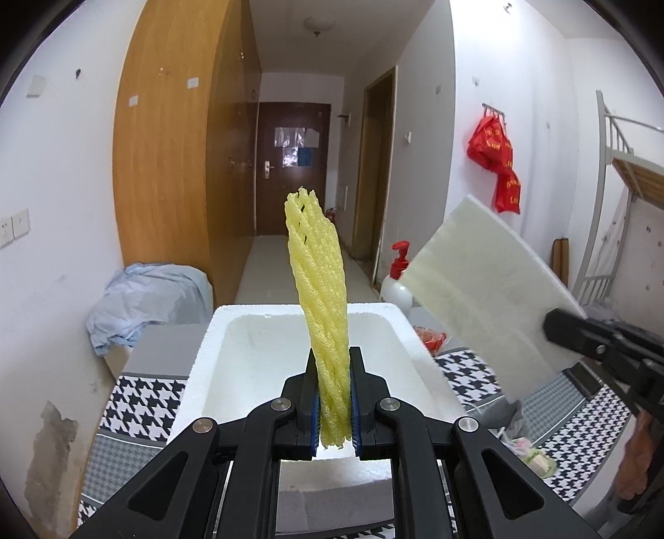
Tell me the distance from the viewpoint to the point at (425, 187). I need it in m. 1.449 meters
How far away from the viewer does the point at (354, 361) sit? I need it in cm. 10.3 centimeters
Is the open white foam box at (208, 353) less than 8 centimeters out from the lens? nope
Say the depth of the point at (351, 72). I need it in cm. 256.7 centimeters
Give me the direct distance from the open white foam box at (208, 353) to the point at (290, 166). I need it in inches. 145.9 inches
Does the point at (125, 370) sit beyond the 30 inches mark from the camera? nope
